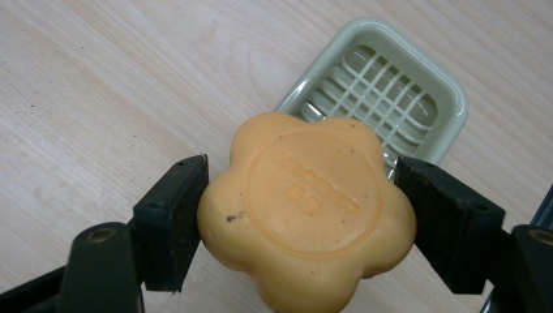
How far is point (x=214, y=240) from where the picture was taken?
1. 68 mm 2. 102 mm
1
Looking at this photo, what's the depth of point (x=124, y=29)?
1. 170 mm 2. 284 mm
1
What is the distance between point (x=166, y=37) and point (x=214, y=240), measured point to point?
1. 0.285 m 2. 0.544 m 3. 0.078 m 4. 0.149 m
4
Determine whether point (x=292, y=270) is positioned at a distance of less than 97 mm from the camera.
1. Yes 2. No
1
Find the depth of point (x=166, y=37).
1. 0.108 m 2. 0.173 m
2
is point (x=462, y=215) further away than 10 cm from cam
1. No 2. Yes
1
